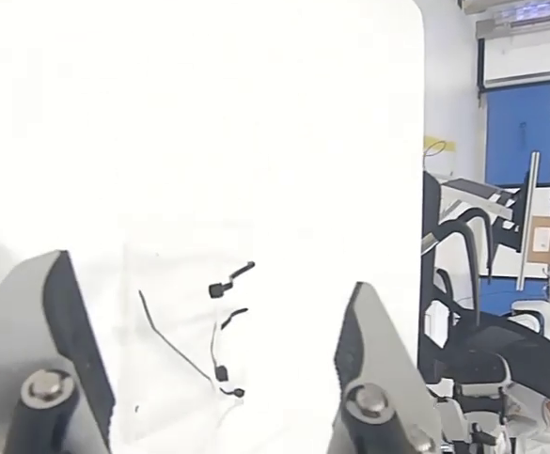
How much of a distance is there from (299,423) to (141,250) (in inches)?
8.27

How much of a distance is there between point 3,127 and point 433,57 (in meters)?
3.959

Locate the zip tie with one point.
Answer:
(171, 343)

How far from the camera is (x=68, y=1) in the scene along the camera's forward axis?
14.8 cm

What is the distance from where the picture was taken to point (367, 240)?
0.448 metres

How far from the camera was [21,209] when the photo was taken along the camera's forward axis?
0.132 metres

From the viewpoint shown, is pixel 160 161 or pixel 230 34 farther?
pixel 230 34

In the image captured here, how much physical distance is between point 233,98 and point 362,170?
0.216m

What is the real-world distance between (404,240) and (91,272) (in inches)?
18.74

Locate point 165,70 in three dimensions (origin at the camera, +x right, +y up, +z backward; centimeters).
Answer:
(-4.6, 6.6, -19.3)

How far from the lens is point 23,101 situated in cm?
13.4

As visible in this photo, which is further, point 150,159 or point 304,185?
point 304,185

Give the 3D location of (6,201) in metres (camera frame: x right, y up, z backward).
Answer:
(-0.081, 0.008, -0.127)

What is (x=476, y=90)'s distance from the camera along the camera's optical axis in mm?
5559

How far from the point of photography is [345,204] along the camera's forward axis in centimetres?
39.5

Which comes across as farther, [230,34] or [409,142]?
[409,142]

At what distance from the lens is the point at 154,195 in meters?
0.187

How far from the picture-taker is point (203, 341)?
219 millimetres
